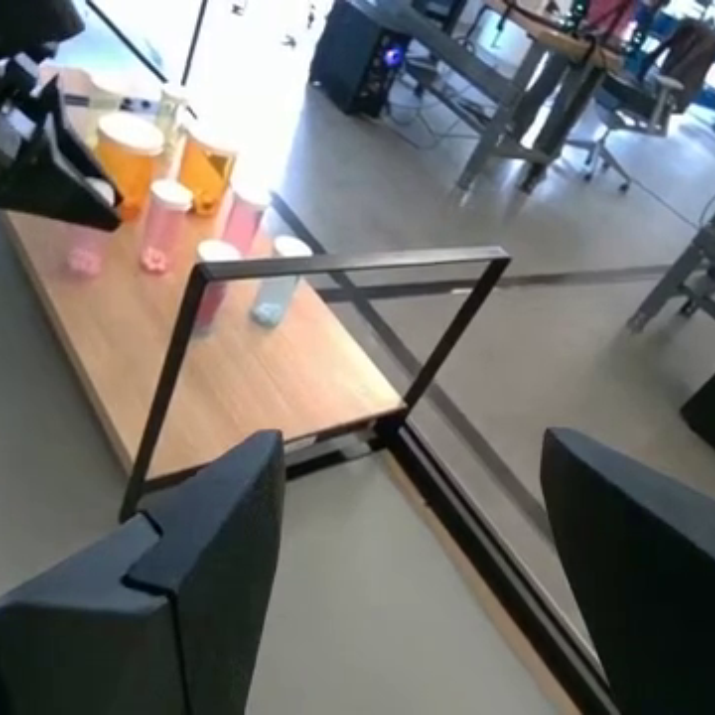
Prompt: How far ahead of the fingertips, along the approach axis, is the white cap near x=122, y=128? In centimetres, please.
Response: 38.2

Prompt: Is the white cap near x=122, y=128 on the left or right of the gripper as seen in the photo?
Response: left

